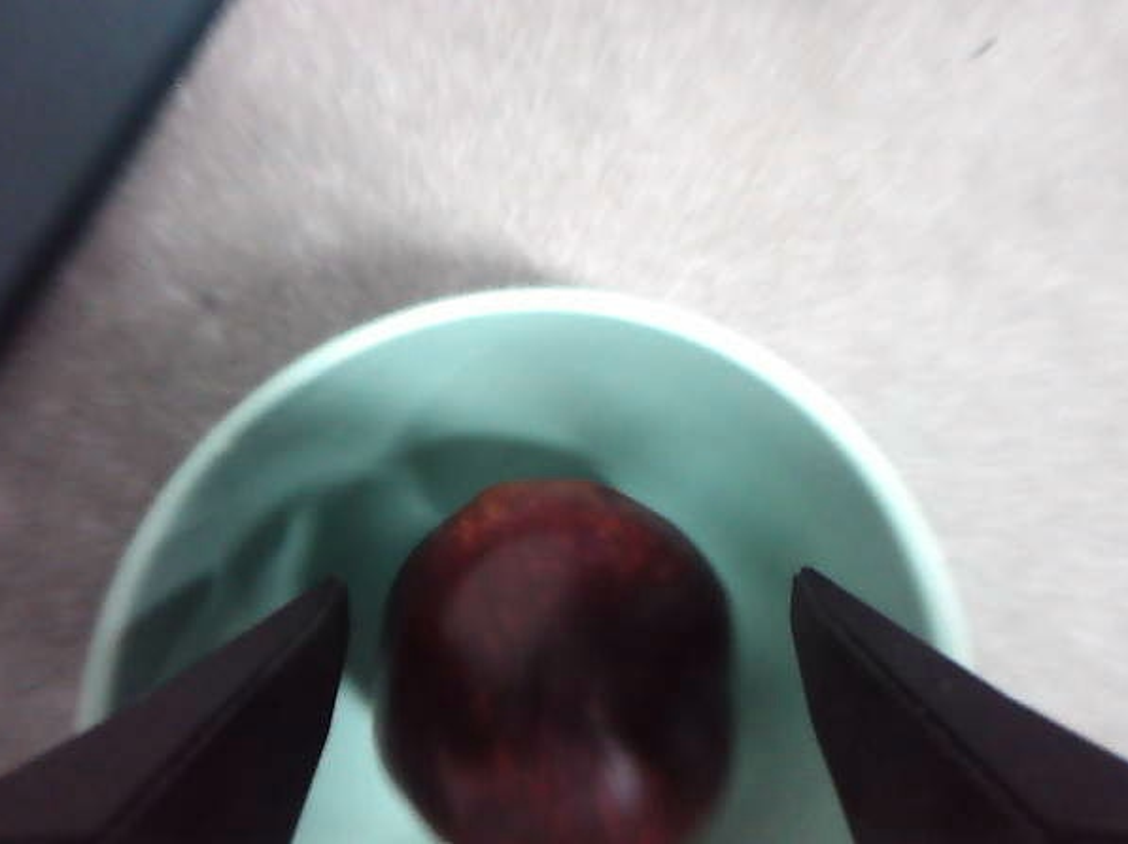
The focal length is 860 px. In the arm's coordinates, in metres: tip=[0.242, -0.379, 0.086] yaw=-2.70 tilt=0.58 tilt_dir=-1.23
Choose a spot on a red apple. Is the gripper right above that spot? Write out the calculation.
Red apple: pixel (552, 707)
Spot straight below the gripper: (580, 598)
Gap right in the picture ≈ -0.005 m
Gap up in the picture ≈ -0.012 m
Picture right, in the arm's axes = (cos(yaw), sin(yaw)) = (cos(-2.70), sin(-2.70)) = (-0.904, -0.427)
Picture up, in the arm's axes = (-sin(yaw), cos(yaw)) = (0.427, -0.904)
Move = gap right · picture right + gap up · picture up = -0.005 · (-0.904, -0.427) + (-0.012) · (0.427, -0.904) = (-0.001, 0.013) m
Goal = tip + move = (0.242, -0.379) + (-0.001, 0.013) = (0.241, -0.366) m
Length of the move = √((-0.001)² + 0.013²) = 0.013 m
Lined up (within 0.02 m)? 0.013 < 0.02, so yes
